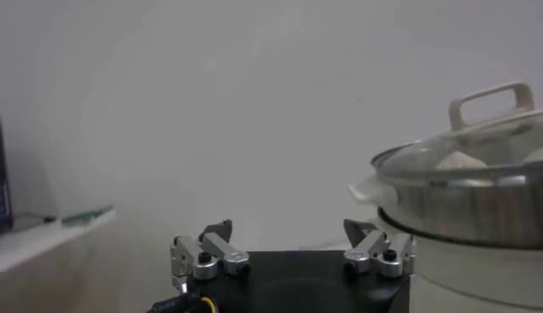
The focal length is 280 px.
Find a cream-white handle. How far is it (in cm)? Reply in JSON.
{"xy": [374, 192], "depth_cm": 33.5}
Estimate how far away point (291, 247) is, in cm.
69.0
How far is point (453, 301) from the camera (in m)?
0.28
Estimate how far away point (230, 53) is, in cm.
65.4
